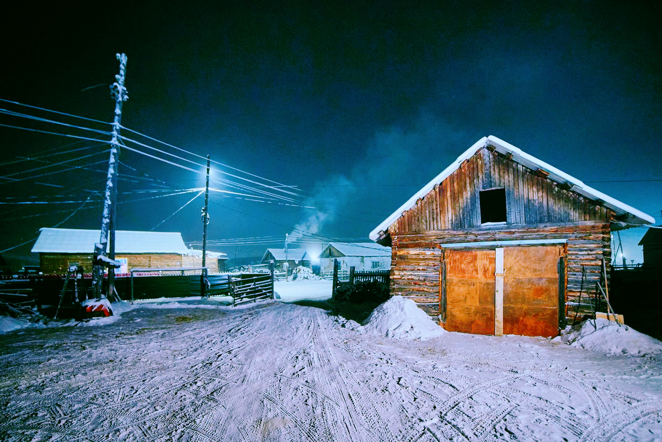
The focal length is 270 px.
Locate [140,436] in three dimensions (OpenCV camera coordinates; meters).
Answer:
(-2.55, 2.87, 3.55)

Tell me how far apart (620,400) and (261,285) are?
658 inches

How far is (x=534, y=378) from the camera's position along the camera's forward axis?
17.6 feet

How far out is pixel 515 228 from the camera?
341 inches

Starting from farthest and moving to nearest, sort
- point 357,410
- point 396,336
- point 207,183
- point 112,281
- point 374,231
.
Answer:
1. point 207,183
2. point 112,281
3. point 374,231
4. point 396,336
5. point 357,410

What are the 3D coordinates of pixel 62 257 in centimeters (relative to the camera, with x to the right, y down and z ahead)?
(-3143, 429, 3102)

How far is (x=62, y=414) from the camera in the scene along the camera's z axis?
13.3 feet

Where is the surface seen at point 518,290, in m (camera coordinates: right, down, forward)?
(6.11, 2.25, 8.63)

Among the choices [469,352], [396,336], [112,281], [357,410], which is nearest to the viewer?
[357,410]

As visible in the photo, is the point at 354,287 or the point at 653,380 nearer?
the point at 653,380

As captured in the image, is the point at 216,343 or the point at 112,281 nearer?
the point at 216,343

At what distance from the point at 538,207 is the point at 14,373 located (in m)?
14.0

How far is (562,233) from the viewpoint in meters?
8.15

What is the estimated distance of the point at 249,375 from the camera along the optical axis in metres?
5.65

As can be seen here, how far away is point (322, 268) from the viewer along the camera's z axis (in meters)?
53.6

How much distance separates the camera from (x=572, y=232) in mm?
8062

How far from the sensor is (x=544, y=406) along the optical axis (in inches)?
171

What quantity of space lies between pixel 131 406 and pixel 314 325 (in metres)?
6.76

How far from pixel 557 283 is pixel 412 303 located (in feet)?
14.5

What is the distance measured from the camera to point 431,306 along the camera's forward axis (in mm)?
9617

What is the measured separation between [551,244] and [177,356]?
1130 centimetres

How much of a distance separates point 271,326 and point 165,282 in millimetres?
10593

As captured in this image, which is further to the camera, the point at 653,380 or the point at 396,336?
the point at 396,336
